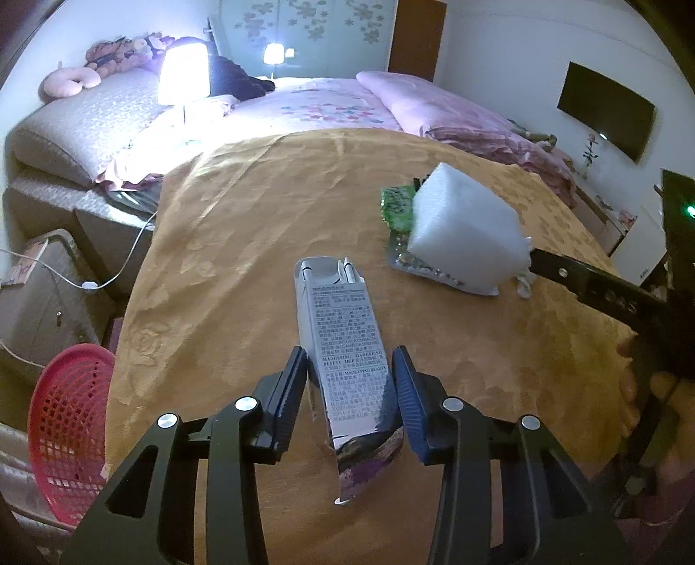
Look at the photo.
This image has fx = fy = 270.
Prompt: Distance from pixel (x=435, y=161) to pixel (x=331, y=101)?
a: 469.1 cm b: 222.2 cm c: 105.3 cm d: 990.2 cm
Response: c

Prompt: What's the depth of pixel (x=435, y=161) in this frame?
a: 33.8 cm b: 22.0 cm
Response: a

Prompt: How far off is pixel (x=314, y=82) from whoever took this picture?
a: 156.7 cm b: 108.0 cm
Response: a

Prompt: pixel (x=471, y=223) further from lens than pixel (x=399, y=114)
a: Yes b: No
Response: b

Prompt: Would you say pixel (x=316, y=68) lies more than 100 cm from where the camera is?
a: No b: Yes
Response: b

Prompt: What depth does the camera see pixel (x=331, y=101) at?
a: 107.0 cm b: 211.6 cm c: 54.1 cm d: 27.4 cm
Response: a

